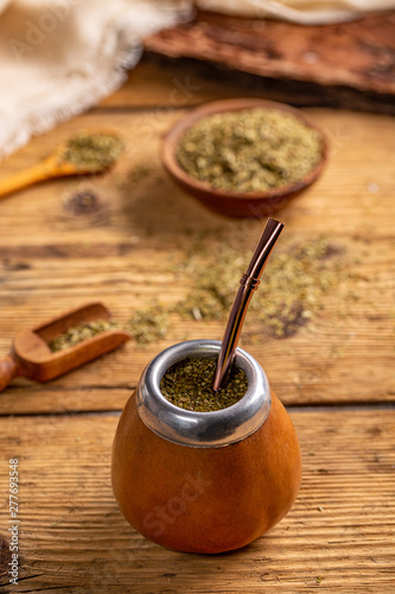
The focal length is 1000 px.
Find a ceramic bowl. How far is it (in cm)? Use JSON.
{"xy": [236, 198], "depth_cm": 76.0}
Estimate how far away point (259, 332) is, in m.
0.679
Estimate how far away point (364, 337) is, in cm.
67.2
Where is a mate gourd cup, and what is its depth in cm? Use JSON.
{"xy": [204, 461], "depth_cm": 46.0}
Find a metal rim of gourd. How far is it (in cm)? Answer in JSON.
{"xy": [203, 422], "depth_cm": 45.2}
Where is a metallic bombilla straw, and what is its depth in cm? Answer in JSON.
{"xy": [244, 301], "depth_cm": 47.4}
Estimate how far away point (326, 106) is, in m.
0.963
